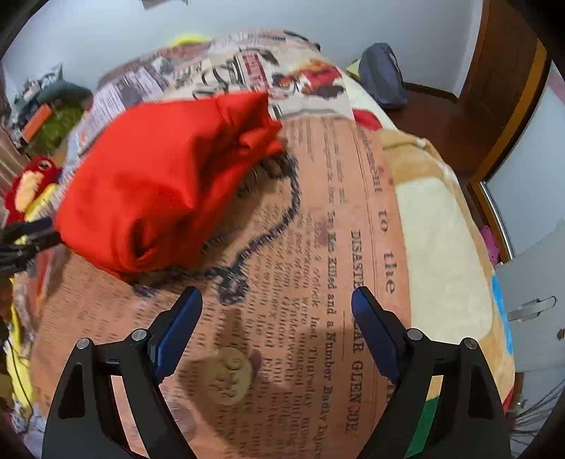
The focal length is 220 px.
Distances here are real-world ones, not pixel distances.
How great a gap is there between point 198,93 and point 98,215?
29.1cm

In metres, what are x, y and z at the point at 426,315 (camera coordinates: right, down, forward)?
(0.126, 0.068, 0.141)

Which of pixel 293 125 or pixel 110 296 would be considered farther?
pixel 293 125

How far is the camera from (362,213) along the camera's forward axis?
200 millimetres

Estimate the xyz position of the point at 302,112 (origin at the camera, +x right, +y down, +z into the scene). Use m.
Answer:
(0.040, -0.182, 0.289)

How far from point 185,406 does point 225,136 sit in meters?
0.21

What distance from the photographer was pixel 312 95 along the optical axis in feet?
1.21

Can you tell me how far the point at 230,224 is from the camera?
196 mm

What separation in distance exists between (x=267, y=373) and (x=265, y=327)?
0.03 meters

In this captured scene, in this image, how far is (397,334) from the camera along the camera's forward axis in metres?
0.07

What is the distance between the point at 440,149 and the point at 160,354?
1414 millimetres

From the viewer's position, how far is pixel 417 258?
16.6 cm

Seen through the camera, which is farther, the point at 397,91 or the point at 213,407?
the point at 397,91

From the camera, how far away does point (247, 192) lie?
222 mm

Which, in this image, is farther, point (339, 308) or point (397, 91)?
point (397, 91)

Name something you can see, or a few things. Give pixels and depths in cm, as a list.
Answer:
- red garment (159, 191): 13.6 cm

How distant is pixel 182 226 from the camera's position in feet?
0.48

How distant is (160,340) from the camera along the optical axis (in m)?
0.07
